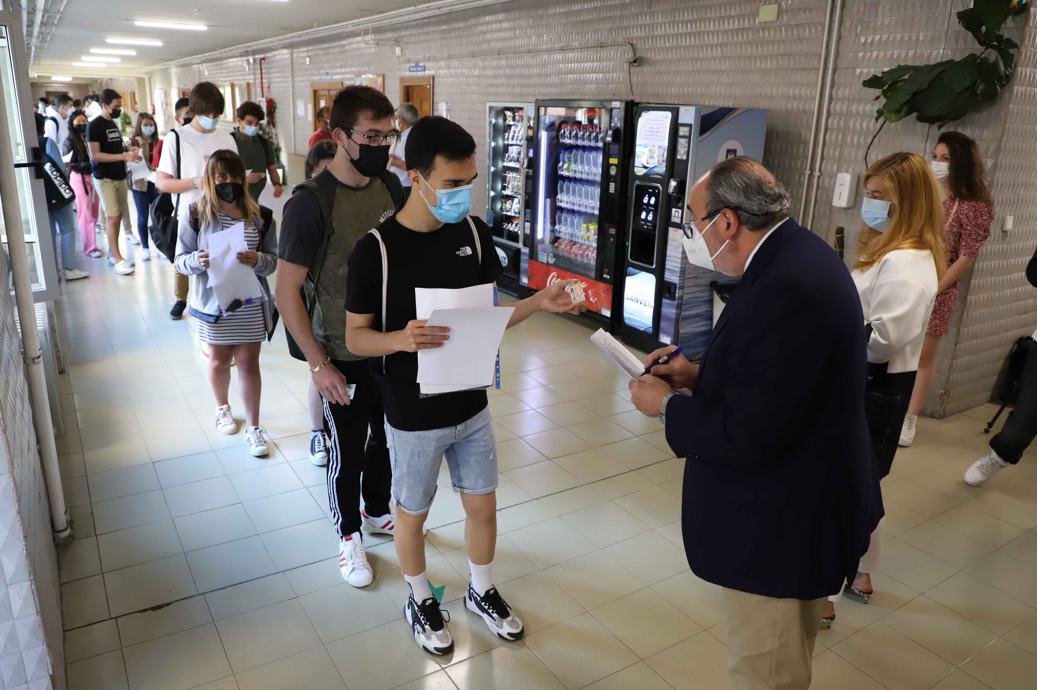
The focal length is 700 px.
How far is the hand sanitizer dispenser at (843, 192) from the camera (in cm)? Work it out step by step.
Edge pixels: (846, 172), (841, 207)
Real span ≈ 24.5 cm
Span in the image = sqrt((846 - 841)^2 + (207 - 172)^2) = 35 px
Distance = focal length * real span / span in the image = 700 * 24.5 / 35 = 490.0 cm
